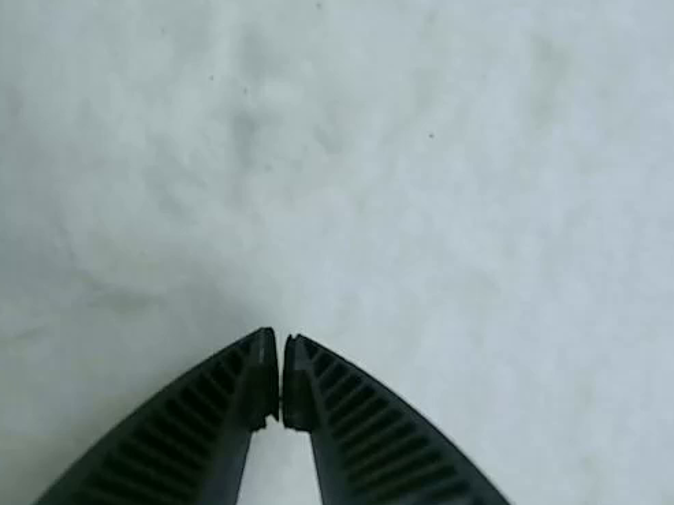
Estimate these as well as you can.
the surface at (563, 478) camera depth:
19.4 cm
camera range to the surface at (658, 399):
20.2 cm
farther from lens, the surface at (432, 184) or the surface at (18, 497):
the surface at (432, 184)
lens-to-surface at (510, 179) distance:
18.9 cm
